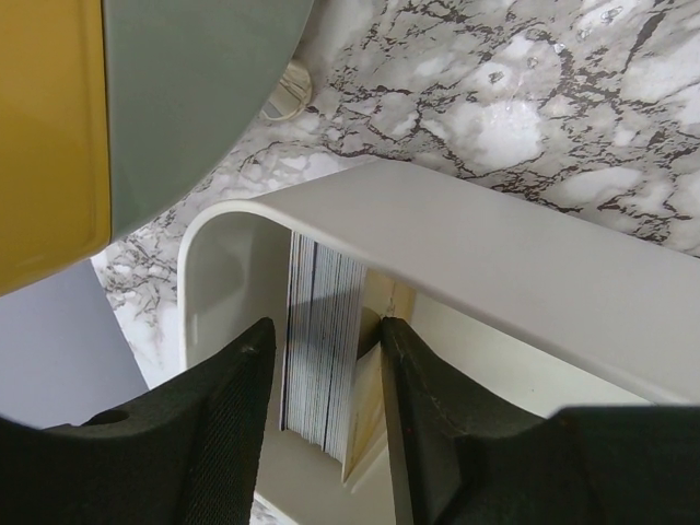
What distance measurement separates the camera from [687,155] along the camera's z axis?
0.420ft

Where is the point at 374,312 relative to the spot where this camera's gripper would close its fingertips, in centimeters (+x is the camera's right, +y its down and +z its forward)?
(1.4, -0.6, -1.5)

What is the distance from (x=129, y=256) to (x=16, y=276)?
0.670 feet

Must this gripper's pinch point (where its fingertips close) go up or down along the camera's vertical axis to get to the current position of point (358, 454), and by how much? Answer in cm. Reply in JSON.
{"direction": "down", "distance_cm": 4.5}

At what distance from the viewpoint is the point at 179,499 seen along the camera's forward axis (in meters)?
0.064

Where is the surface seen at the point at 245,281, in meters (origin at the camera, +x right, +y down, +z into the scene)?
(-0.031, 0.006, 0.143)

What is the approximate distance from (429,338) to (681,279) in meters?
0.093

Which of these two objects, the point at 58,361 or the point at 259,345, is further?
the point at 58,361

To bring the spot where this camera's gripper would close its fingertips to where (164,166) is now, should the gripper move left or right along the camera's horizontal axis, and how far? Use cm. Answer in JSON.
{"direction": "left", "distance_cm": 4.1}

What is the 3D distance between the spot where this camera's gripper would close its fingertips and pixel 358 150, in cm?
7.3

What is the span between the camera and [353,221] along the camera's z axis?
4.51 inches

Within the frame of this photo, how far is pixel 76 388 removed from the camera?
340 mm

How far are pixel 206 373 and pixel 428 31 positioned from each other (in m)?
0.126

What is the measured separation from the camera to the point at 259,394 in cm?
11.8

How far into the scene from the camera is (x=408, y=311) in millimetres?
179

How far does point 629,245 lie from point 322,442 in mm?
110

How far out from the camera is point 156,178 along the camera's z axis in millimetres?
122

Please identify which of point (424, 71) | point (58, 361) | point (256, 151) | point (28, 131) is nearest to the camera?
point (28, 131)

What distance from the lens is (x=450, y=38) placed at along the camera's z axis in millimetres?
152

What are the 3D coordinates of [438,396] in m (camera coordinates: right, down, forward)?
(0.016, 0.024, 0.084)

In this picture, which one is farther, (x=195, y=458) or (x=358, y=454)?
(x=358, y=454)

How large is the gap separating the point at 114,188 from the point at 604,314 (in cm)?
11.2

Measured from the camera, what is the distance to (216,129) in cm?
13.2

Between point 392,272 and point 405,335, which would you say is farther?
point 405,335

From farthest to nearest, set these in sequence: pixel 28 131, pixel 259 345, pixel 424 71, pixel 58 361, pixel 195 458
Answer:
pixel 58 361, pixel 424 71, pixel 259 345, pixel 28 131, pixel 195 458

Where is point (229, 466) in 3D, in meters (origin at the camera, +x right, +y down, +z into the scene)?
(-0.023, 0.039, 0.090)
